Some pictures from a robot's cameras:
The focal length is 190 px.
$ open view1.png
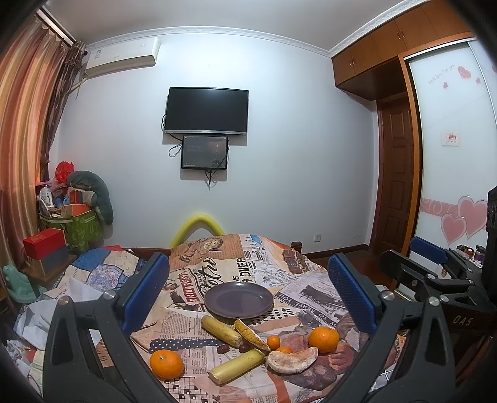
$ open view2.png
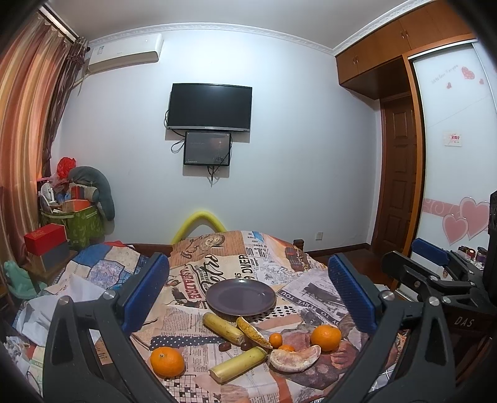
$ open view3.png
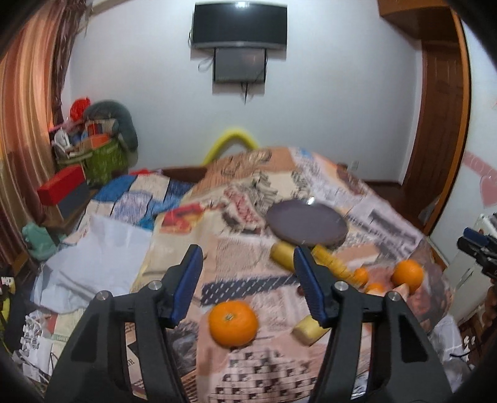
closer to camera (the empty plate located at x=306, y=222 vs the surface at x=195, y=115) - The empty plate located at x=306, y=222
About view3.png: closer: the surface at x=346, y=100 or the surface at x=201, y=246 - The surface at x=201, y=246
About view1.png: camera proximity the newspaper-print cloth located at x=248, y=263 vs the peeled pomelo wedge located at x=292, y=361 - The peeled pomelo wedge
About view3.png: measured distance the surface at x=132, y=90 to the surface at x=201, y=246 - 1.58 metres
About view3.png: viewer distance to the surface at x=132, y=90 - 1.19 metres
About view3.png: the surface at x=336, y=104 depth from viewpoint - 1.45 metres
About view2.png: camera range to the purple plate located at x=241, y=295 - 0.50 metres
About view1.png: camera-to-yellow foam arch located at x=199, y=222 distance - 1.67 metres
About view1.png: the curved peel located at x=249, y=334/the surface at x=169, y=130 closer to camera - The curved peel located at x=249, y=334
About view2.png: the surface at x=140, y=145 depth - 1.46 metres
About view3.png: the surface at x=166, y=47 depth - 1.05 metres
